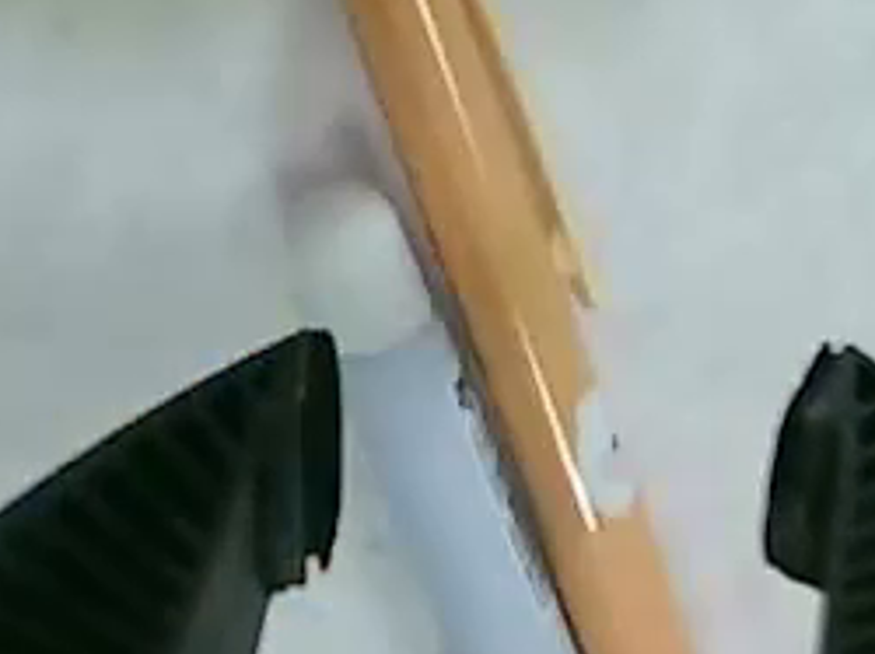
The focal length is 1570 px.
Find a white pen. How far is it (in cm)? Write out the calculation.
Location: (407, 407)
Opposite edges: (432, 606), (536, 563)
Size in pixels = sqrt((536 - 432)**2 + (606 - 563)**2) = 113 px
Actual size ~ 1.2 cm
Depth = focal length * actual size / size in pixels = 1570 * 1.2 / 113 = 16.7 cm
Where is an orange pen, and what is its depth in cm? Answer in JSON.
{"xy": [463, 134], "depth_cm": 15.5}
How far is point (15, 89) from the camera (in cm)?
15.4
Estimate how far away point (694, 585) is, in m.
0.178
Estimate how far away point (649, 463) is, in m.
0.174
